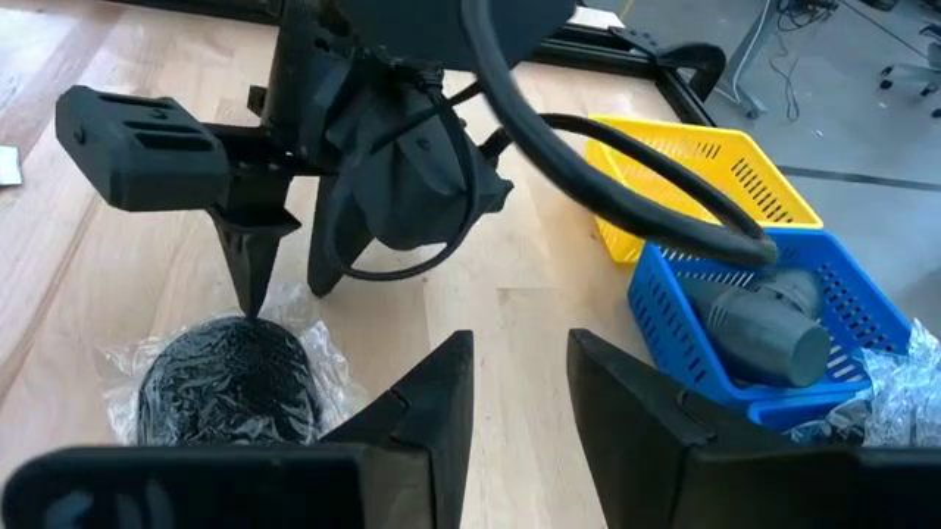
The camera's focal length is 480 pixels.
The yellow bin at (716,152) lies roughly 369 millimetres from the fingertips.
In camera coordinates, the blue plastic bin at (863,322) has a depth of 296 millimetres.
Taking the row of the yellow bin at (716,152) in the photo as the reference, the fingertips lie below it.
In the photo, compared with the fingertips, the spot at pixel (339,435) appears lower.
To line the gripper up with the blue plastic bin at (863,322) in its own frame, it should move 235 millimetres to the right and 81 millimetres down.
